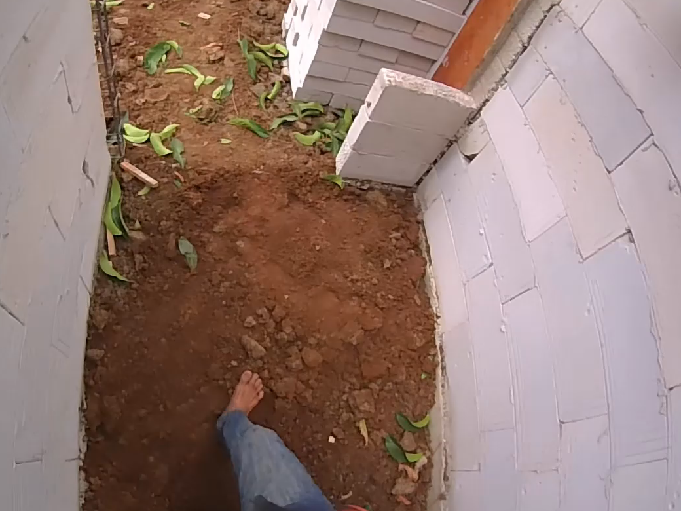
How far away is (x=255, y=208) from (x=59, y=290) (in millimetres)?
891

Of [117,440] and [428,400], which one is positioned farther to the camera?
[428,400]

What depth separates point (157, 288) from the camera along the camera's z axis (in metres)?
1.290

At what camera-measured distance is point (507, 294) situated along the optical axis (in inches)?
50.50

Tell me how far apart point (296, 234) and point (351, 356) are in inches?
20.35

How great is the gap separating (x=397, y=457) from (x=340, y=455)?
238mm

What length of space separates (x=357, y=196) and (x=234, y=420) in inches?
42.29

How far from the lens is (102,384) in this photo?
107.5 cm

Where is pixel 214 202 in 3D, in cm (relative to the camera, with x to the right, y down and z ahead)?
(-48.6, -21.2, 151.1)

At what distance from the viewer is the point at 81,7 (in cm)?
70.4

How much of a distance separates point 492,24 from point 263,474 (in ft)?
5.113

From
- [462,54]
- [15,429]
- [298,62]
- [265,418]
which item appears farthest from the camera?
[298,62]

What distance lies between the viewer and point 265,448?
77.5 cm

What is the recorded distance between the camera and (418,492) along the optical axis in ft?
4.448

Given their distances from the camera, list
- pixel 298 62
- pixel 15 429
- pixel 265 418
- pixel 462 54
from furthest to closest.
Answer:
pixel 298 62 > pixel 462 54 > pixel 265 418 > pixel 15 429

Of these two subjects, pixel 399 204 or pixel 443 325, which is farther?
pixel 399 204

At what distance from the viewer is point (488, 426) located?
1225mm

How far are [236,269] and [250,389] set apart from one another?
0.463 m

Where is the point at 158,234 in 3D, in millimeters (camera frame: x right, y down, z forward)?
(-650, -79, 1339)

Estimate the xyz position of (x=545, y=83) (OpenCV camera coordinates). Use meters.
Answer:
(0.691, -0.526, 1.083)

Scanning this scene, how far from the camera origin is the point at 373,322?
1.516 metres

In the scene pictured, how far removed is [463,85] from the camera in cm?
144.8
